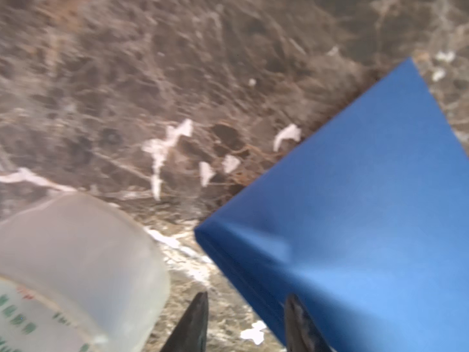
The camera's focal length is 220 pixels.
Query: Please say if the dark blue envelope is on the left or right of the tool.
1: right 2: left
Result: 1
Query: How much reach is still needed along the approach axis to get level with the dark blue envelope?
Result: 0.6 inches
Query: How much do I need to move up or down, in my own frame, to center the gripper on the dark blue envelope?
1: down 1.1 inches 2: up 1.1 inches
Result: 2
